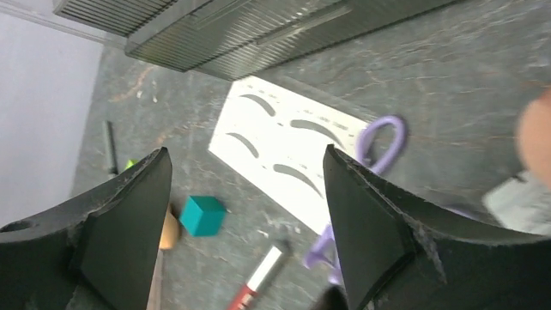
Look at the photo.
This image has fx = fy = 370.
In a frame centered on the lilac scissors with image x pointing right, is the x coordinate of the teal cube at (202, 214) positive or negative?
negative

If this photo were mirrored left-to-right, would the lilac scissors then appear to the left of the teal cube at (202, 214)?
yes

